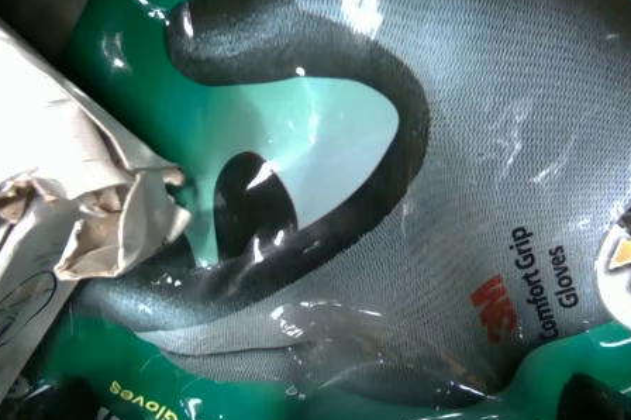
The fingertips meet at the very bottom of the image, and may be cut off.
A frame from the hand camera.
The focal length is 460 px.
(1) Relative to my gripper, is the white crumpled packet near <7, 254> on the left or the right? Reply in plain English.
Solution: Left, judging by the image.
